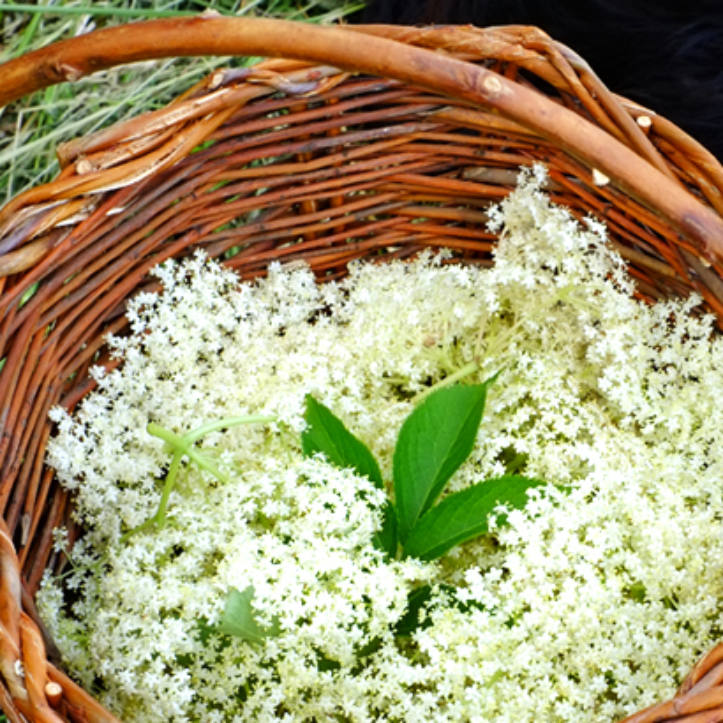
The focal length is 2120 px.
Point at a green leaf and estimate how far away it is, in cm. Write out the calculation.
Position in the image: (348, 457)
Edges: (305, 397), (395, 552)
Size in pixels = √((395 − 305)² + (552 − 397)²) = 179 px
Physical size ≈ 6.6 cm
Distance = focal length × physical size ÷ size in pixels = 2120 × 6.6 ÷ 179 = 78.2 cm
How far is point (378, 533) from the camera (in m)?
0.780
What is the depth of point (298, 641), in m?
0.747
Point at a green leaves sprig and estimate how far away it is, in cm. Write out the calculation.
Position in the image: (424, 471)
Edges: (305, 413), (522, 506)
Size in pixels = √((522 − 305)² + (506 − 413)²) = 236 px
Physical size ≈ 8.6 cm
Distance = focal length × physical size ÷ size in pixels = 2120 × 8.6 ÷ 236 = 77.3 cm
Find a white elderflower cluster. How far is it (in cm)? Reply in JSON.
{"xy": [314, 524], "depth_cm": 76.5}
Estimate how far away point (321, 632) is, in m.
0.746
